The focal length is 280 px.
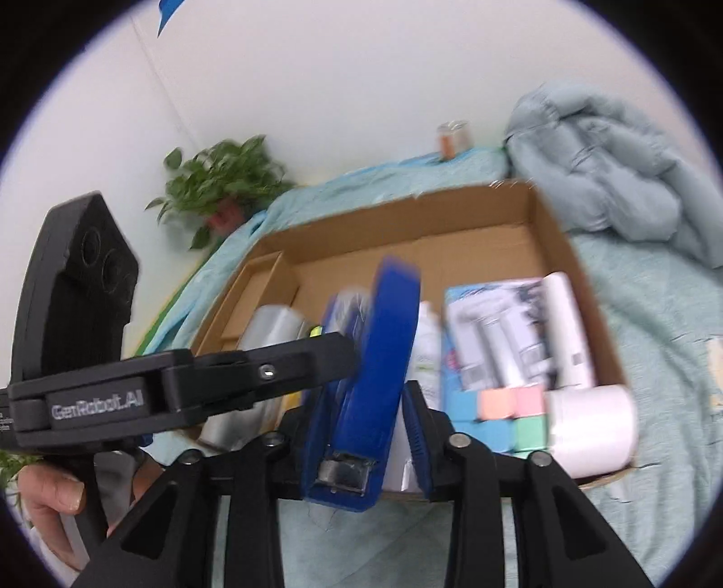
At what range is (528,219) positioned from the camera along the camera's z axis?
0.34m

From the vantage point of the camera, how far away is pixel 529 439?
11.0cm

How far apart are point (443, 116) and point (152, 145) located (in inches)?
37.98

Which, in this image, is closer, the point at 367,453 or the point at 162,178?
the point at 367,453

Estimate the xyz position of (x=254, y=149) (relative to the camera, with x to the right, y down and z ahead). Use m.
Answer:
(-0.350, -0.513, 0.730)

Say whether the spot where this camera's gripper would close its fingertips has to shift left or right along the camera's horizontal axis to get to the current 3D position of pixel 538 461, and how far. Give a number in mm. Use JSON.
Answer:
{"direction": "right", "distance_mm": 52}

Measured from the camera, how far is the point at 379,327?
123 millimetres

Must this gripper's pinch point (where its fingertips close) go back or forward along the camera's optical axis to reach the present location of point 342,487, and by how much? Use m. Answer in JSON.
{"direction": "back", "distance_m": 0.025}

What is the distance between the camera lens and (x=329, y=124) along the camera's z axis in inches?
28.70

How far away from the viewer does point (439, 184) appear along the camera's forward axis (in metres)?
0.58

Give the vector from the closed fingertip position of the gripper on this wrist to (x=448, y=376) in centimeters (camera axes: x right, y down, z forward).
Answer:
(6.8, 1.8, 8.4)

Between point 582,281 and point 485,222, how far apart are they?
0.684ft

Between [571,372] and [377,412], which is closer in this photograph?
[377,412]

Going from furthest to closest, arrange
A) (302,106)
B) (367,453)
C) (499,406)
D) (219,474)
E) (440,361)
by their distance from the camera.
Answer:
(302,106)
(440,361)
(499,406)
(367,453)
(219,474)

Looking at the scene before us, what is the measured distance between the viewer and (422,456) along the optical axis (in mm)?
74

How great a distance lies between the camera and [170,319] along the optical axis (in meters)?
0.51

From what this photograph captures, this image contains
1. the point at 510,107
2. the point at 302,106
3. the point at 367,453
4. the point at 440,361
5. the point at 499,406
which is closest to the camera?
the point at 367,453

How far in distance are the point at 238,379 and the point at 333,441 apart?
5.3 cm

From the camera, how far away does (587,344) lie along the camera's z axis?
0.17 m

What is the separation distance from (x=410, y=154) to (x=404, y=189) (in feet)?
0.81

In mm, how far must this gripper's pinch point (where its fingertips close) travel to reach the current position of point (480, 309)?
160

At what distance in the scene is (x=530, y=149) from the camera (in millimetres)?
326

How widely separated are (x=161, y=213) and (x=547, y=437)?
3.392 feet

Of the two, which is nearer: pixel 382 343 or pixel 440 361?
pixel 382 343

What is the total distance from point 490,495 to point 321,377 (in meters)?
0.06

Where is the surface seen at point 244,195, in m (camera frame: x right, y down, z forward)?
(-0.391, -0.371, 0.791)

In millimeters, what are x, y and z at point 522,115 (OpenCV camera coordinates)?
(265, -324, 322)
